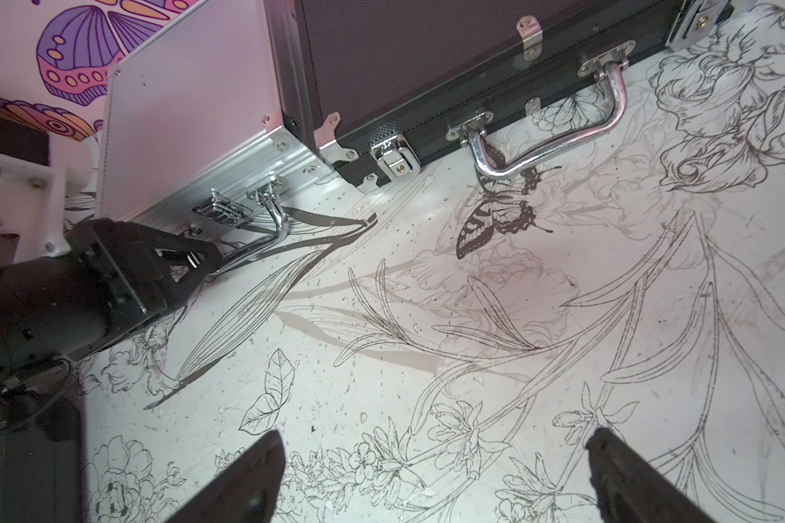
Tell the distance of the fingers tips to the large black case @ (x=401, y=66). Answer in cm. 21.6
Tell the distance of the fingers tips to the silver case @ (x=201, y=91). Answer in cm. 34.7
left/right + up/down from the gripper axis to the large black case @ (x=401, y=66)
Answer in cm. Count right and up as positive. [-2.5, 11.0]
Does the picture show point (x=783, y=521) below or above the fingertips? below
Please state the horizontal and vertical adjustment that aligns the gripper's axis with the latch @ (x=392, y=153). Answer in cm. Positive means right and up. [-3.2, 6.0]
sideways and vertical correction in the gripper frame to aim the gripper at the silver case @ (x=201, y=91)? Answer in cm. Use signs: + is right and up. [-21.4, 9.9]
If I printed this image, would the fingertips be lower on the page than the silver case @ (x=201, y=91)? yes
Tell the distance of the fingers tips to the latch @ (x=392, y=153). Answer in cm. 18.3
